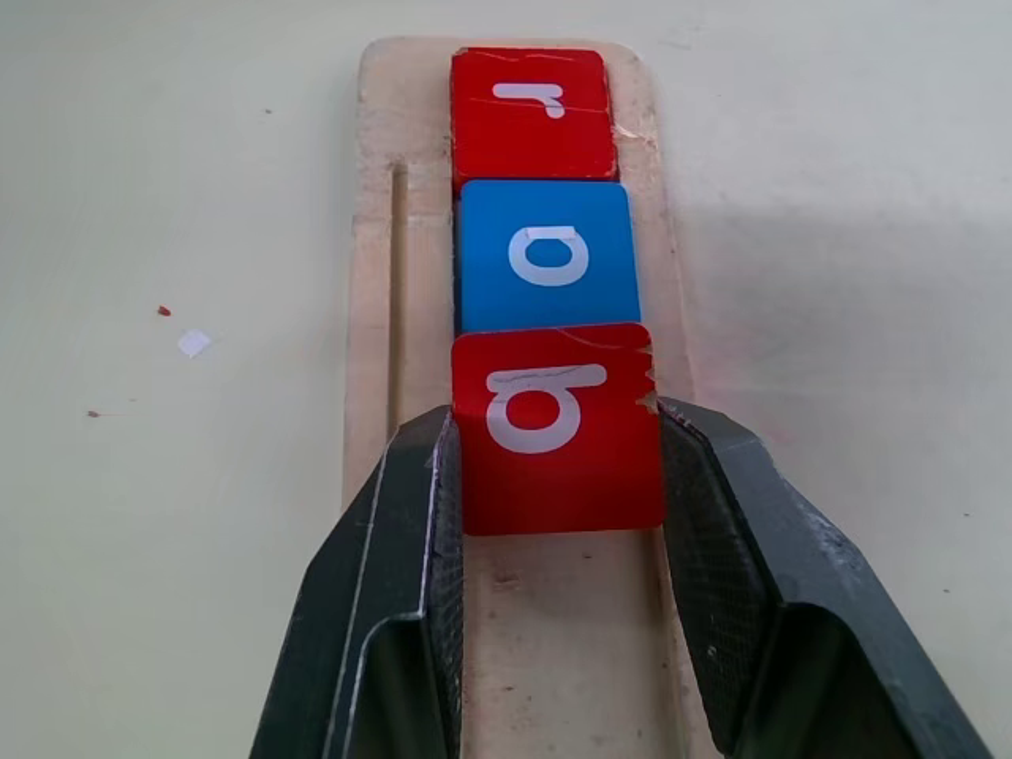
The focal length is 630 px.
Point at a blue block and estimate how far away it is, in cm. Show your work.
Location: (546, 253)
Edge pixels: (458, 256), (632, 251)
Size in the image = √((632 − 458)² + (256 − 251)²) = 174 px
Physical size ≈ 3.2 cm
Distance from the camera = focal length × physical size ÷ size in the image = 630 × 3.2 ÷ 174 = 11.6 cm
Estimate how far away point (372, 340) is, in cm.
11.3
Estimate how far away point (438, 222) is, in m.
0.121
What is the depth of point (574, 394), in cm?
9.6
